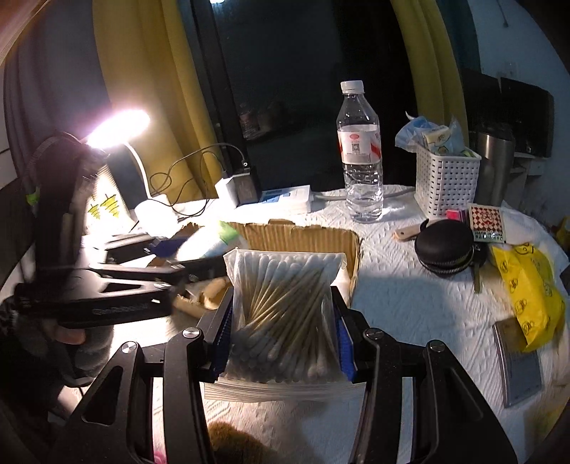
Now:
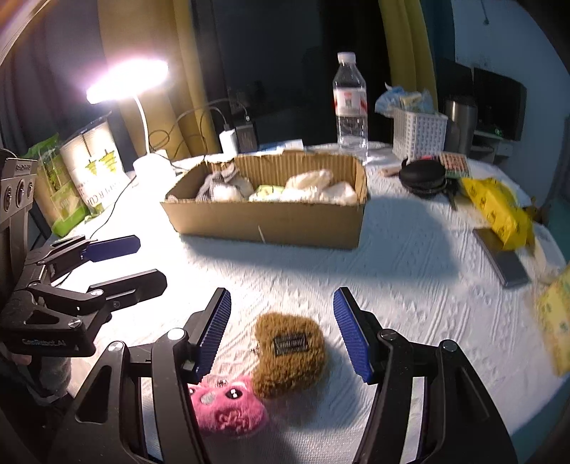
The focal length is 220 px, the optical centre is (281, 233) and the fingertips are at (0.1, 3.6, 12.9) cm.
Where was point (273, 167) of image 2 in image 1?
[260, 237]
